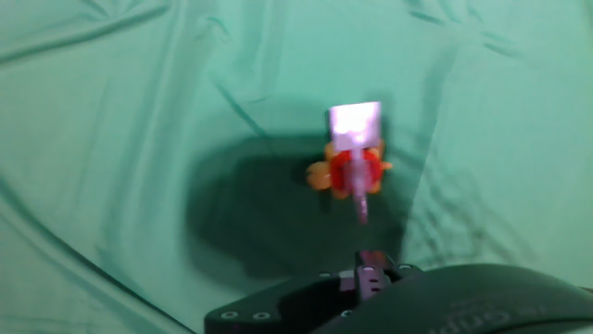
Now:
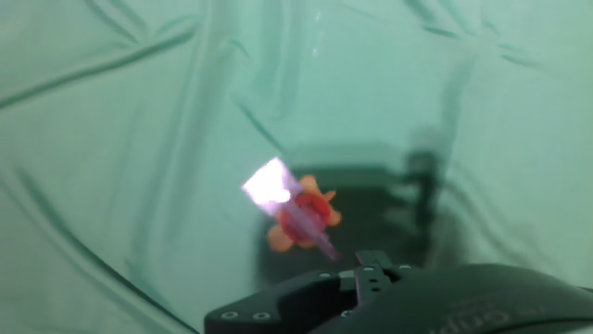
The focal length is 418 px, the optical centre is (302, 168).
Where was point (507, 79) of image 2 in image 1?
[488, 67]
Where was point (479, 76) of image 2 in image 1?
[461, 64]
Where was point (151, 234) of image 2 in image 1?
[122, 219]
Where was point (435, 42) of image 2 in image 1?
[420, 27]
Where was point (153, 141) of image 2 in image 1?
[124, 121]
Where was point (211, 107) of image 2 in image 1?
[188, 87]
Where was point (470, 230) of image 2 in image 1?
[445, 215]
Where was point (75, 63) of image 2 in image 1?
[37, 35]
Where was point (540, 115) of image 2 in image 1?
[517, 104]
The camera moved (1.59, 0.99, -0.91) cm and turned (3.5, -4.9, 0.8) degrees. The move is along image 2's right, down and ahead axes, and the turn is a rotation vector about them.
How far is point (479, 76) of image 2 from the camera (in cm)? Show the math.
Same point in image 1: (461, 64)
Lens distortion: small
With the camera's turn undone = (461, 64) rotated by (-3.5, 4.9, -0.8) degrees = (500, 85)
Shift in x = 500 - 479 = 21 px
Pixels from centre = 500 - 302 = 198 px
Depth = (focal length * move right - pixels from centre * move ahead) / shift = (418 * 1.59 - 198 * (-0.91)) / 21 = (664.62 - (-180.18)) / 21 = 844.8 / 21 = 40.2 cm
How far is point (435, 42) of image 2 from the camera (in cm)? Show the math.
Same point in image 1: (420, 27)
Lens distortion: small
With the camera's turn undone = (420, 27) rotated by (-3.5, 4.9, -0.8) degrees = (455, 50)
Shift in x = 455 - 435 = 20 px
Pixels from centre = 455 - 302 = 153 px
Depth = (focal length * move right - pixels from centre * move ahead) / shift = (418 * 1.59 - 153 * (-0.91)) / 20 = (664.62 - (-139.23)) / 20 = 803.85 / 20 = 40.2 cm
